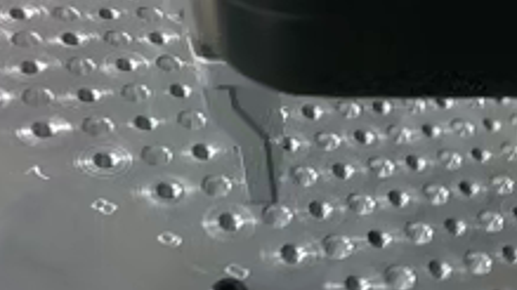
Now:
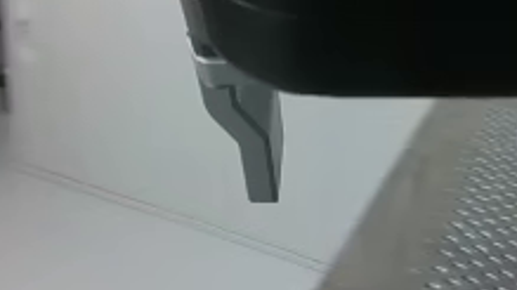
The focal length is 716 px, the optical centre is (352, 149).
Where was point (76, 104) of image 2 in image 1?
out of view
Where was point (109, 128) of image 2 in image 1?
out of view
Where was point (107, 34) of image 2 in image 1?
out of view
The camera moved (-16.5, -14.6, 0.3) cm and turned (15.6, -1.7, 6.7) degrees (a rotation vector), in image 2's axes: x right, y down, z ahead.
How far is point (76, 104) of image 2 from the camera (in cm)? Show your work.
In image 1: out of view, so can't triangulate
Estimated depth ≈ 157.6 cm
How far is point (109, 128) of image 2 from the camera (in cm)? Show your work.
In image 1: out of view, so can't triangulate
Estimated depth ≈ 157.4 cm
